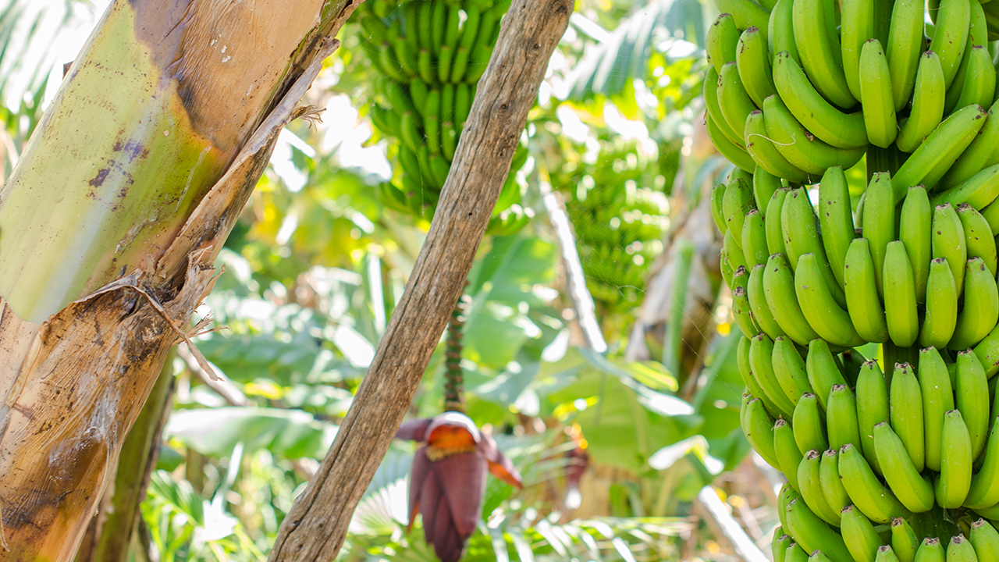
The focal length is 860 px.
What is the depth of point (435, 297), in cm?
89.9
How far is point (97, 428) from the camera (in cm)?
73.8
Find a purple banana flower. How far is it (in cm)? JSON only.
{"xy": [452, 478], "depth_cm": 137.9}
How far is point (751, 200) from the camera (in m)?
0.888
